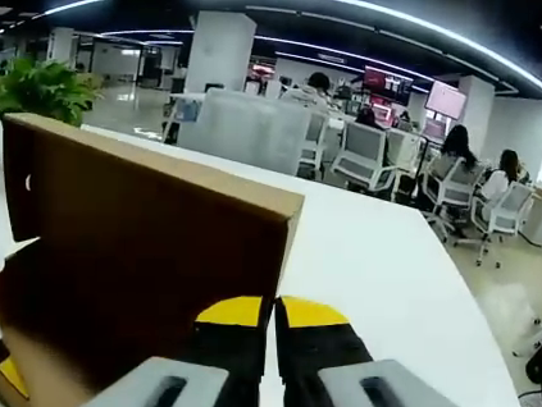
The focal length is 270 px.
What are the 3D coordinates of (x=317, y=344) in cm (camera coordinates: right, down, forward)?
(1.4, 4.4, 7.5)

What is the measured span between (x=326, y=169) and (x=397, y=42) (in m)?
3.295

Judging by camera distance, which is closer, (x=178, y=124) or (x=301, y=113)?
(x=301, y=113)

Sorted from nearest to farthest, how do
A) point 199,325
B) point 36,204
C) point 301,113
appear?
1. point 199,325
2. point 36,204
3. point 301,113

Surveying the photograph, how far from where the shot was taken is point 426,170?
2683mm

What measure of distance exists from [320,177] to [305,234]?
223.1cm

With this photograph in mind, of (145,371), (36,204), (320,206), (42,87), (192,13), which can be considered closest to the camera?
(145,371)

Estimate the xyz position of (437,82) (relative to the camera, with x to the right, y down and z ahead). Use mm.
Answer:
(2027, -1384, 2544)

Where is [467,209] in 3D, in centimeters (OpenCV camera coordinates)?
(211.1, 12.2, 235.1)

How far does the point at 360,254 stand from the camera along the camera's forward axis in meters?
0.558

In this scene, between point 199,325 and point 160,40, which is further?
point 160,40

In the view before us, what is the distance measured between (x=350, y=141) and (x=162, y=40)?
4.109 metres

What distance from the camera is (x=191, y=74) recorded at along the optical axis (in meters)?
4.137

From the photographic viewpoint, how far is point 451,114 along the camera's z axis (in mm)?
2647

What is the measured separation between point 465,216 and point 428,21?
2.598 meters

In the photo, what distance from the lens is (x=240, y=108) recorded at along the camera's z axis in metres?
1.030

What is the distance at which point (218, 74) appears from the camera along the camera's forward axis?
4.202 m

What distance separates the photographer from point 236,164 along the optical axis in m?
0.933

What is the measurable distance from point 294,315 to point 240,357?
0.029 meters

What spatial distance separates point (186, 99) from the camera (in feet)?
10.093

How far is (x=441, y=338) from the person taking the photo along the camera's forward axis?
13.62 inches

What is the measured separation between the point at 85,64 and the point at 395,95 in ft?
19.078

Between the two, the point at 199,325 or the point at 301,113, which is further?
the point at 301,113
